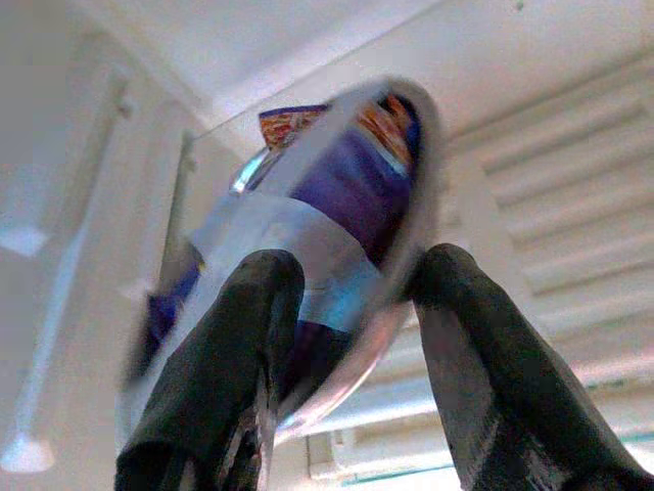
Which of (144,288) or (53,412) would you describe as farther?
(144,288)

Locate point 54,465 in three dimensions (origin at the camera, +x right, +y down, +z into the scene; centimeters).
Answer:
(-10.5, 8.7, 15.7)

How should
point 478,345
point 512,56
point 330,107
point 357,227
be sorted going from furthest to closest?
1. point 512,56
2. point 330,107
3. point 357,227
4. point 478,345

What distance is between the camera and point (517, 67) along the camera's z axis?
0.871 feet

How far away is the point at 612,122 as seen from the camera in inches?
11.31

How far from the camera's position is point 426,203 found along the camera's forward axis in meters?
0.110

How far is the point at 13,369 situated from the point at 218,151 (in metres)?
0.190

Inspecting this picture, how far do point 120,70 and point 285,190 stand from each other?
0.622 feet

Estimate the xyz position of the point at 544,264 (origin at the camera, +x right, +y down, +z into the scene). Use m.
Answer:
(0.143, 0.016, 0.268)

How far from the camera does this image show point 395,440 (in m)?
0.269

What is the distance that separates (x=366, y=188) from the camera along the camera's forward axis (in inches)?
4.51

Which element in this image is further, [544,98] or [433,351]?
[544,98]

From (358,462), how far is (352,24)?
0.285 meters

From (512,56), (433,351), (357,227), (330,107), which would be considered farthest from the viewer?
(512,56)

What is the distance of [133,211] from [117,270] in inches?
1.48

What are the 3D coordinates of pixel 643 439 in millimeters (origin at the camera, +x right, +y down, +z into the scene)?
(164, 103, 211)

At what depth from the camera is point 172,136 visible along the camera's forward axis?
0.897 ft

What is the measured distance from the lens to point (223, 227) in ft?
0.495

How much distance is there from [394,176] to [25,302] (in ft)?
0.512

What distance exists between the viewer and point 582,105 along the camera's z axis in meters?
0.291

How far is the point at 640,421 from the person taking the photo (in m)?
0.213

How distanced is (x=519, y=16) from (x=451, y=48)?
4.1 centimetres

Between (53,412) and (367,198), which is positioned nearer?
(367,198)
